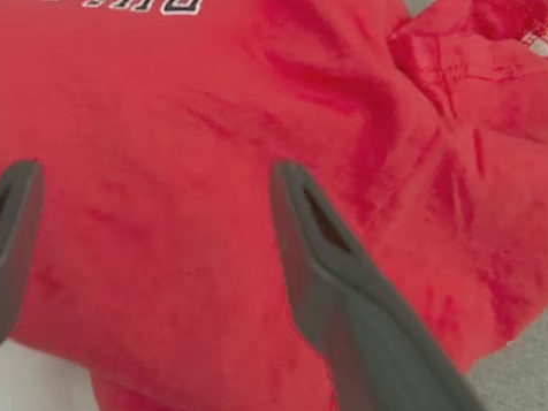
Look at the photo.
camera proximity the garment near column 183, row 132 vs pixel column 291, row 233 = Pixel column 291, row 233
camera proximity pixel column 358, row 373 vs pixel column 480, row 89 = Pixel column 358, row 373
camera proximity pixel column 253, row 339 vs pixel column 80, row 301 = Pixel column 80, row 301
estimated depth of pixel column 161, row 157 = 130 mm
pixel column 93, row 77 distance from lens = 127 mm
